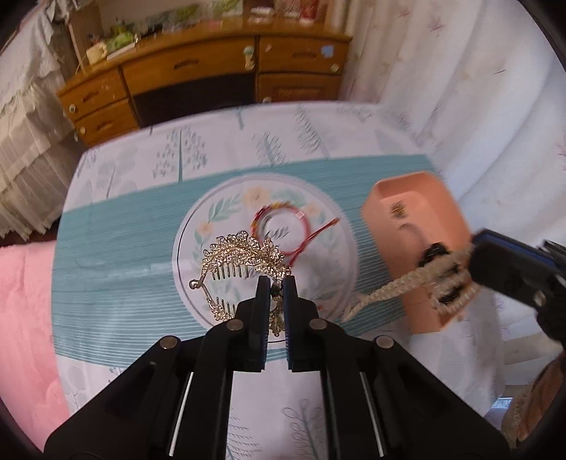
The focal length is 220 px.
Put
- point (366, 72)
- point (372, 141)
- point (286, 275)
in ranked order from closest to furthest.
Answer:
1. point (286, 275)
2. point (372, 141)
3. point (366, 72)

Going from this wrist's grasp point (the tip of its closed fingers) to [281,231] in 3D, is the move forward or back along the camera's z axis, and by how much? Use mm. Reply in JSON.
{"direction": "forward", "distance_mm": 111}

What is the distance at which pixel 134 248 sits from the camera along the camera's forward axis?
221 mm

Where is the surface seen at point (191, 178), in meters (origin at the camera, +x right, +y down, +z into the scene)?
(-0.115, -0.059, 0.272)

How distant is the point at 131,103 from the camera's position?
2.024 ft

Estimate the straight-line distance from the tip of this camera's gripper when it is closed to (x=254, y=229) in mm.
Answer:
110

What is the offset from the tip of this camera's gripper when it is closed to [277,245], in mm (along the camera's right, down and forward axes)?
(1, -11, 104)

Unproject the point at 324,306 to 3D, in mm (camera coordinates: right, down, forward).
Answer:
(48, 85, 205)

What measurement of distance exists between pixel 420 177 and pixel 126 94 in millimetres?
944

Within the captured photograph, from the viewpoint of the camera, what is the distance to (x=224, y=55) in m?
0.568

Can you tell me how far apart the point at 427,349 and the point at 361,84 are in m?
0.797

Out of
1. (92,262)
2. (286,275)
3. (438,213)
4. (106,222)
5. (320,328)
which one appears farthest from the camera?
(438,213)

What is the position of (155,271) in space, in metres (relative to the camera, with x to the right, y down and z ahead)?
(-0.136, 0.054, 0.211)

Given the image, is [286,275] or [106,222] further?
[106,222]

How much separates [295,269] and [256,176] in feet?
0.431

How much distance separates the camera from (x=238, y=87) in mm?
701

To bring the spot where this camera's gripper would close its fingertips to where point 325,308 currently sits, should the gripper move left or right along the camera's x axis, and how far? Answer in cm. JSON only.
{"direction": "right", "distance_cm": 4.9}

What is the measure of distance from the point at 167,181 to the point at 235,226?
0.405 feet

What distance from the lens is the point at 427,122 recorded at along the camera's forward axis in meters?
0.421

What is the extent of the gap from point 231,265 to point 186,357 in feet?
0.255

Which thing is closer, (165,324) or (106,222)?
(165,324)

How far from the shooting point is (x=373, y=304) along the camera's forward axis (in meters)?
0.207

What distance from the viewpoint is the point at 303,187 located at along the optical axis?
274mm

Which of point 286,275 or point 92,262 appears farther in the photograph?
point 92,262

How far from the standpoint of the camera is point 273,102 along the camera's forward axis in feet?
2.595

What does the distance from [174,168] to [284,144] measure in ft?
0.542

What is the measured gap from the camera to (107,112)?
59.5cm
